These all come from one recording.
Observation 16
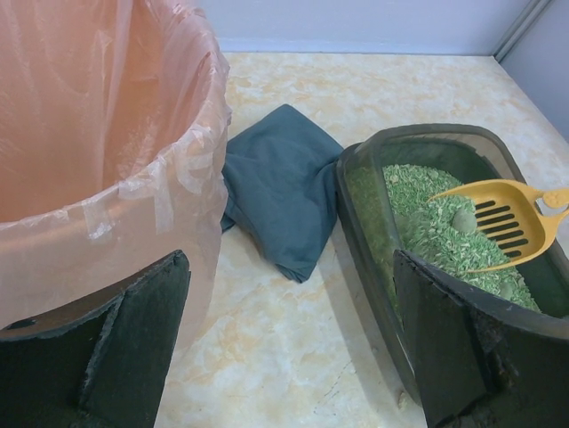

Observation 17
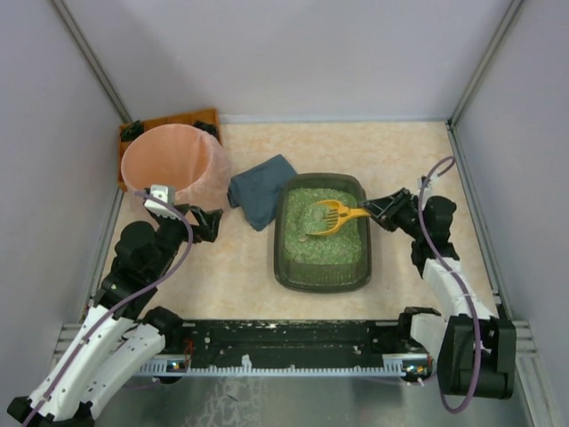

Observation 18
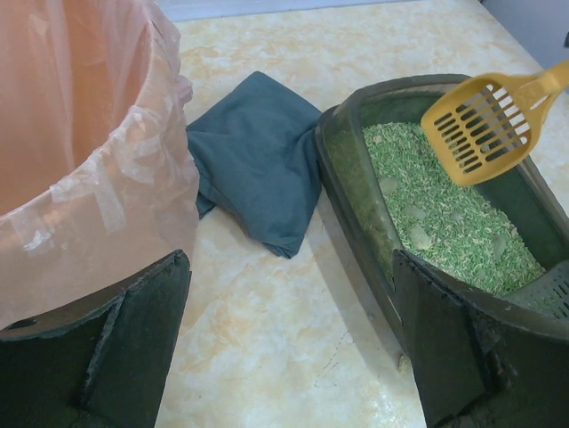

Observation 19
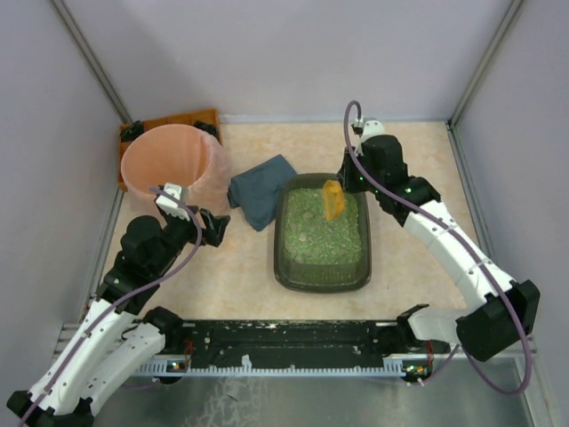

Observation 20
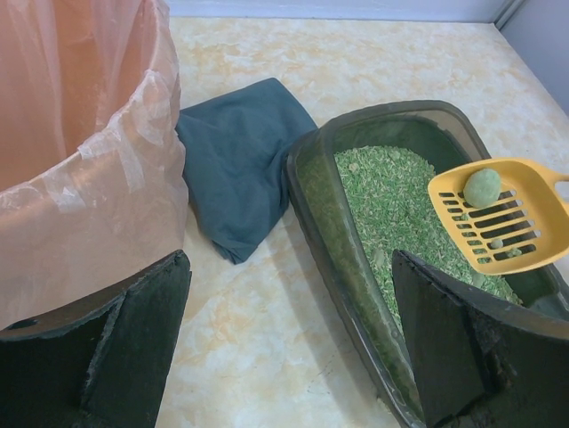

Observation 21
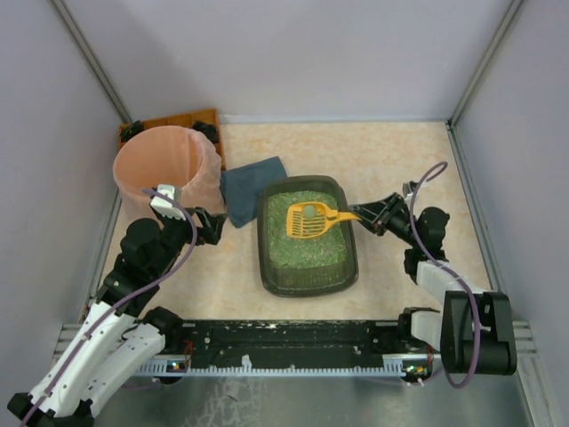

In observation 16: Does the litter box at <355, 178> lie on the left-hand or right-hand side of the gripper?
Right.
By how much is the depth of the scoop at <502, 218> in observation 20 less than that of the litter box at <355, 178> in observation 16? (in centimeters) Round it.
9 centimetres.
